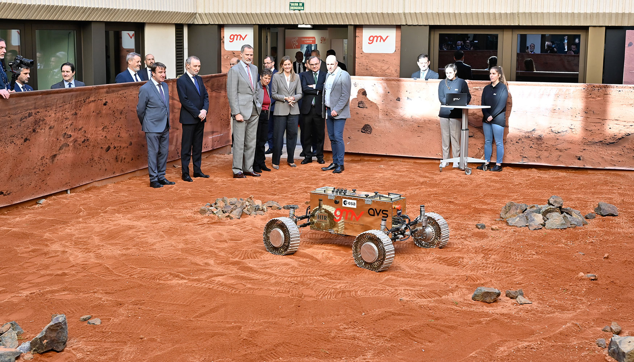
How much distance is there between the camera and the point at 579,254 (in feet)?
23.9

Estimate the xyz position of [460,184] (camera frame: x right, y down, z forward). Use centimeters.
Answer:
(240, 6, 1138)

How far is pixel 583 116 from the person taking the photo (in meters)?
12.6

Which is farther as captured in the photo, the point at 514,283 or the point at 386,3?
the point at 386,3

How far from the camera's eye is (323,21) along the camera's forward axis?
1612 cm

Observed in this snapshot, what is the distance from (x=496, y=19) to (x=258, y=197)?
7.79 meters

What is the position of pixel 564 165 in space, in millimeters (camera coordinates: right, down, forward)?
(4657, -290, 12797)

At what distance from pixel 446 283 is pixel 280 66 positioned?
24.4ft

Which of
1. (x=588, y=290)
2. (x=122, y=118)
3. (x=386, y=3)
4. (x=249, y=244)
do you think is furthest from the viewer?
(x=386, y=3)

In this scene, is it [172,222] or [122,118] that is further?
[122,118]

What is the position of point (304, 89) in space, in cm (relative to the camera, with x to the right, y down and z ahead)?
(-24, -176, 1300)

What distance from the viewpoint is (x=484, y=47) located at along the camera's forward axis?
15484mm

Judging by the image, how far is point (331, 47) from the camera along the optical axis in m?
17.8

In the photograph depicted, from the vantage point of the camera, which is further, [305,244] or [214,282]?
[305,244]

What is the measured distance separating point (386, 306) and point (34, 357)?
2765 millimetres

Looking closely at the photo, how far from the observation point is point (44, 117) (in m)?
9.70

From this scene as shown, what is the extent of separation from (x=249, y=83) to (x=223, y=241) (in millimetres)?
4480

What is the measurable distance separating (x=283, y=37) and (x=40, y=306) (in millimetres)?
13274

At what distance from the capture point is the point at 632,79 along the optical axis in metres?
14.3

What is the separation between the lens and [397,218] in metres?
7.25

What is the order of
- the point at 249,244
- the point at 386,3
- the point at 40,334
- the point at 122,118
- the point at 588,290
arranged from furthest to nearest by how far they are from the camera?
the point at 386,3
the point at 122,118
the point at 249,244
the point at 588,290
the point at 40,334

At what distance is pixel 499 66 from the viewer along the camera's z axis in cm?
1371

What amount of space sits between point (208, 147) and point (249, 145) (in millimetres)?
2454
